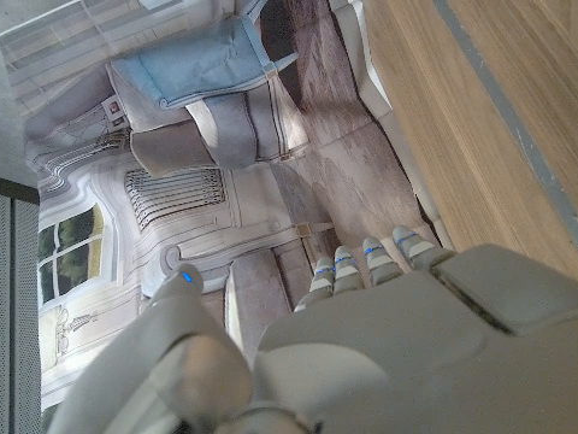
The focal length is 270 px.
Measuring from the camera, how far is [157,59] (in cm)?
62.7

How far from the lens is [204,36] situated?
24.09 inches

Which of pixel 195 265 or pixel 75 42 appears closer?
pixel 195 265

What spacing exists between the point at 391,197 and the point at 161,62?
1.862 feet

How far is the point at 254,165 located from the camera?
58.7 centimetres

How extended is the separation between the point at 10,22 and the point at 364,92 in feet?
3.115

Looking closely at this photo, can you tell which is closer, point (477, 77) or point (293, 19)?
point (477, 77)

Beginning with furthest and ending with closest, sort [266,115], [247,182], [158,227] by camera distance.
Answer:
[266,115] → [247,182] → [158,227]

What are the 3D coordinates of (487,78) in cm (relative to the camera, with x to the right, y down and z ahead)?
(19.1, -12.1, 25.6)

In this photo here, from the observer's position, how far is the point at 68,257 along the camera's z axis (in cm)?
59.5

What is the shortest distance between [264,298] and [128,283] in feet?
0.914

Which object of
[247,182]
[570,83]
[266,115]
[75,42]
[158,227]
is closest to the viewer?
[570,83]

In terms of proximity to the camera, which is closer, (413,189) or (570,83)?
(570,83)

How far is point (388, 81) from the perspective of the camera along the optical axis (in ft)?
1.730

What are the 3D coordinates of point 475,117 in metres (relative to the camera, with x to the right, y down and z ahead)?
(0.205, -0.100, 0.291)

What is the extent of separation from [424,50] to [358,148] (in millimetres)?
212

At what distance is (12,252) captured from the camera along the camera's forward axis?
3.976 feet

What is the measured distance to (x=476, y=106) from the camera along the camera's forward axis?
283 millimetres

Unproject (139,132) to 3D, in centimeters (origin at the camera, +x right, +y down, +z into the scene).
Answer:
(-36.3, -18.8, 67.4)

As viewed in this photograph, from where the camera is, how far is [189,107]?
0.631 metres

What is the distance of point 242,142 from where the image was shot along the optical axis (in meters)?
0.614

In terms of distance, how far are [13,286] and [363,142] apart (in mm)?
1515

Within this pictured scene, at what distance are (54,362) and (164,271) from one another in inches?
11.86
